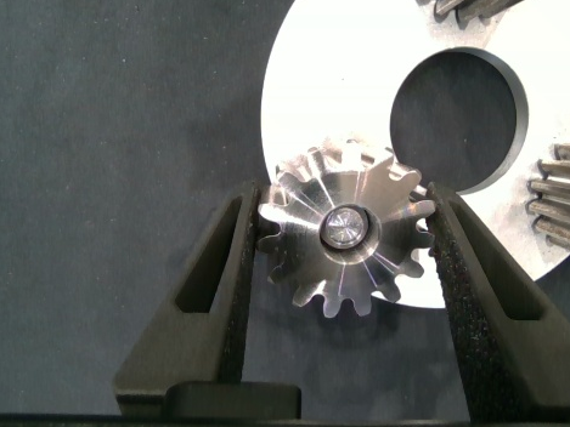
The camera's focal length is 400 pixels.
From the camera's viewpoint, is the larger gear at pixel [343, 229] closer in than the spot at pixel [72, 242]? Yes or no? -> yes
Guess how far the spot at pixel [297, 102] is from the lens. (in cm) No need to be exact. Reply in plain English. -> It's 12 cm away.
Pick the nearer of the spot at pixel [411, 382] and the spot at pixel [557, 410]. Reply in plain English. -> The spot at pixel [557, 410], I think.
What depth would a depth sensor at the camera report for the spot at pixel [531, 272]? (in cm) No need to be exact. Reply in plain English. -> Its depth is about 14 cm.
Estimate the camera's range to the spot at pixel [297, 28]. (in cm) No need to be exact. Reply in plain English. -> 12 cm.
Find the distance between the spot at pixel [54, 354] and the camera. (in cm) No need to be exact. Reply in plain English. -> It's 14 cm away.
